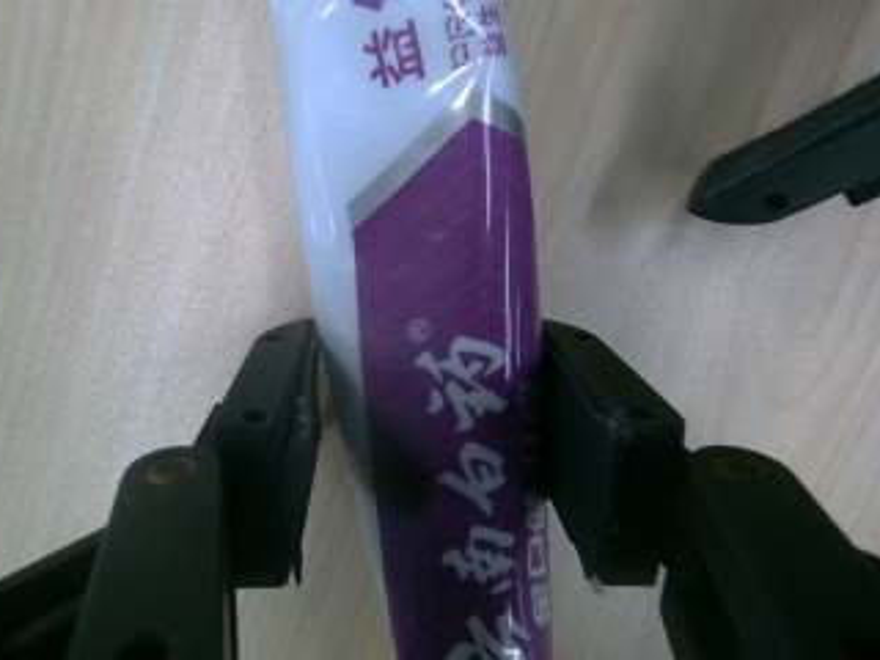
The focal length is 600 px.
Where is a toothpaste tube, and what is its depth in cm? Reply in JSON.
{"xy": [397, 64], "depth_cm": 7.4}
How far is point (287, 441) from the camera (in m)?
0.071
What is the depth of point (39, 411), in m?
0.107
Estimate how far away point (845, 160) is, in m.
0.083
